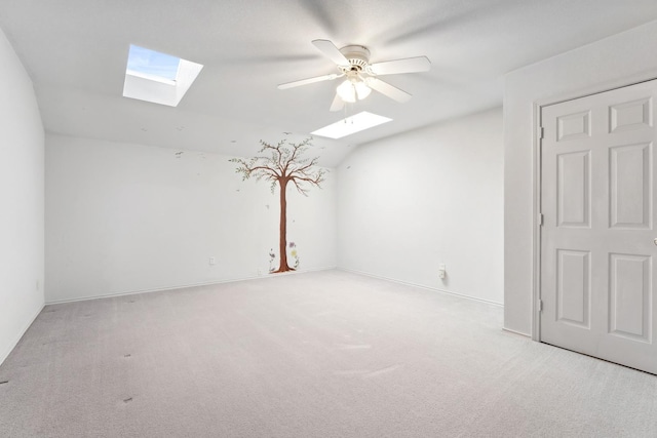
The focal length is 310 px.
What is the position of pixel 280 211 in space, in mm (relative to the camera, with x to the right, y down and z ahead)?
(-893, -134, 5812)

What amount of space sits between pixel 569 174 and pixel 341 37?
2.19 meters

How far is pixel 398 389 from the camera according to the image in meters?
2.02

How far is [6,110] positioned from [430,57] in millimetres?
3428

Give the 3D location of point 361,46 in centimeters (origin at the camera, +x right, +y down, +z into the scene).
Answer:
(26, -134, 241)

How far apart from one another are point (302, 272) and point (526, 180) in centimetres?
416

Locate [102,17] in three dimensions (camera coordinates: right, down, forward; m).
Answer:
(-1.51, -1.34, 2.08)

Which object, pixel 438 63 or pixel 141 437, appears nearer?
pixel 141 437

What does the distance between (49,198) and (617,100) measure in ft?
19.7

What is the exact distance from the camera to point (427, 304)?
3.95 m

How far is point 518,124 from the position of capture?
2.92m

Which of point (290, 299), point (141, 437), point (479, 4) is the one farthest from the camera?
point (290, 299)

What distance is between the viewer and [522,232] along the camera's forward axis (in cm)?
290

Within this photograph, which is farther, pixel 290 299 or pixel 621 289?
pixel 290 299

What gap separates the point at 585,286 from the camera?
2537 millimetres

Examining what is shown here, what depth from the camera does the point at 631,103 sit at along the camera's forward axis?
7.57 feet

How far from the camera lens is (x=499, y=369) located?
2266 mm

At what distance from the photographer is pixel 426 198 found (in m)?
4.75

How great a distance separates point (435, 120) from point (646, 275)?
289 centimetres

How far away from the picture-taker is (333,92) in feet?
11.1

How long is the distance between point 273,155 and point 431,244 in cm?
307

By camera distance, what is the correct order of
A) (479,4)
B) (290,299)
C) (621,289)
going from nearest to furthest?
(479,4) → (621,289) → (290,299)
